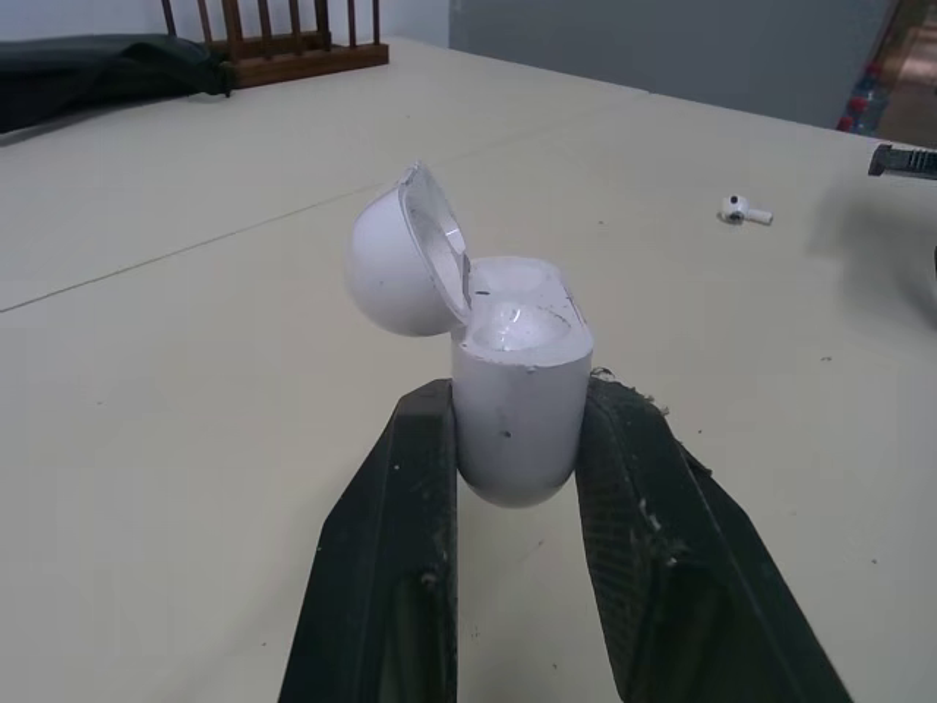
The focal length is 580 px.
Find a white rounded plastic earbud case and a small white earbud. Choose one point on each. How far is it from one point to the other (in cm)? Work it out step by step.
White rounded plastic earbud case: at (521, 337), depth ≈ 8.0 cm
Small white earbud: at (737, 211), depth ≈ 32.9 cm
Offset across the image ≈ 16.7 cm
Depth offset = 32.9 - 8.0 = 24.9 cm
Straight-line distance = sqrt(offset across the image^2 + depth offset^2) = sqrt(16.7^2 + 24.9^2) = 30.0 cm
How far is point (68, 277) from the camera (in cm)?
25.2
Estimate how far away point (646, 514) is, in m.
0.063
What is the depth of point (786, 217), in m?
0.341
